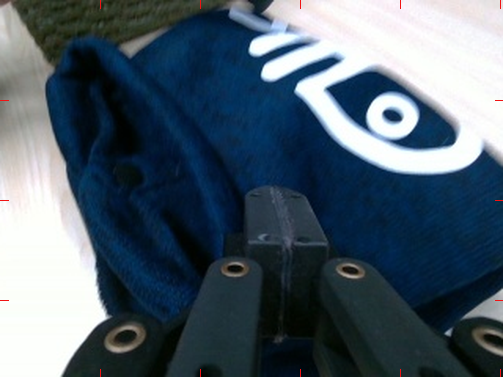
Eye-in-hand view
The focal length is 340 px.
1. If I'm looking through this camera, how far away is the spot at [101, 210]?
12.9 cm
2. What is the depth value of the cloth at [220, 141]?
14.8 cm
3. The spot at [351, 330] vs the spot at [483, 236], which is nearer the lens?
The spot at [351, 330]
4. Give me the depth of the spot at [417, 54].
25.6 cm
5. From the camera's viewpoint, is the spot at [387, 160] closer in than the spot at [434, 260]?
No
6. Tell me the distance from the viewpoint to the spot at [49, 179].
21.7 cm
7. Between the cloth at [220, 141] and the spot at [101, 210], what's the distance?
5.6 cm
